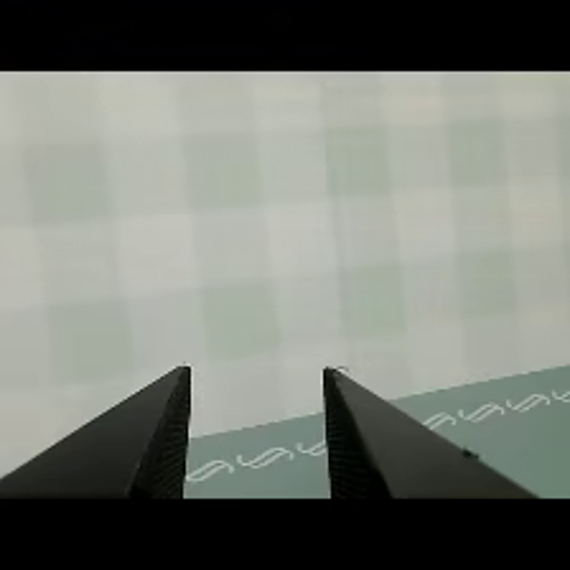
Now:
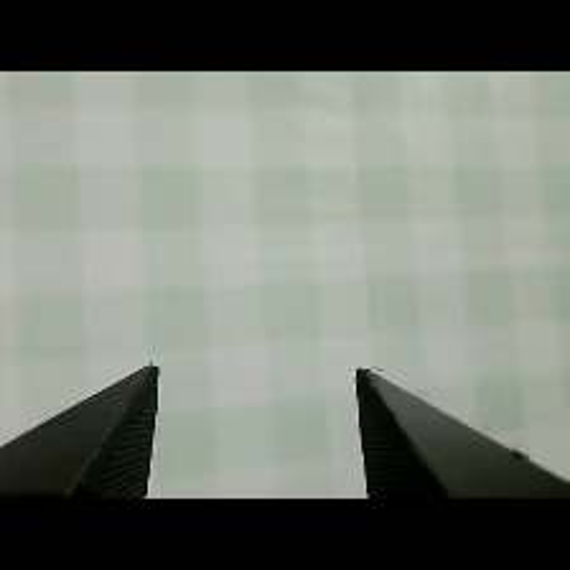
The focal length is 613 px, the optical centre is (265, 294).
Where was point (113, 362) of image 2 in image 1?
out of view
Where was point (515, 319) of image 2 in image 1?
[510, 178]
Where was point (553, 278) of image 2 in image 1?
[559, 127]
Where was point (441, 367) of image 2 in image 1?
[417, 239]
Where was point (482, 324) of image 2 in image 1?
[470, 185]
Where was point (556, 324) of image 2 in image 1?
[558, 185]
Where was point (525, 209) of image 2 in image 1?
out of view
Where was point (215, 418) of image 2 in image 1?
[129, 306]
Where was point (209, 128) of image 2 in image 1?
out of view
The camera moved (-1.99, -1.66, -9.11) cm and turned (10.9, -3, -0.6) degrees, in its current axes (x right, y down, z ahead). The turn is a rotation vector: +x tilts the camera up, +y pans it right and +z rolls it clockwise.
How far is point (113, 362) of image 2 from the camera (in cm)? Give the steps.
Match in image 1: out of view, so can't triangulate
Depth ≈ 38.2 cm
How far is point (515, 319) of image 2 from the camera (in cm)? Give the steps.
Match in image 1: (510, 178)
Lens distortion: small
Without the rotation = (510, 178) rotated by (-10.9, 3, 0.6) degrees = (544, 297)
Shift in x = 544 − 515 = 29 px
Pixels from centre = 544 − 265 = 279 px
Depth = (focal length × move right − pixels from centre × move ahead) / shift = (613 × (-1.99) − 279 × (-9.11)) / 29 = (-1219.87 − (-2541.69)) / 29 = 1321.82 / 29 = 45.6 cm
